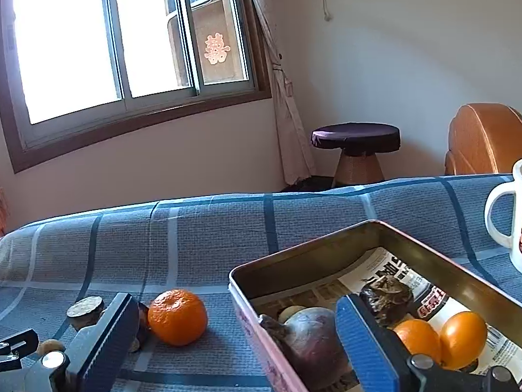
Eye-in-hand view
To grasp the orange @ column 179, row 316, the gripper must open about 5 centimetres.
From the viewpoint of this photo, the tin @ column 394, row 234 is 25 centimetres away.
The camera sees the orange @ column 179, row 316 at a depth of 22 centimetres.
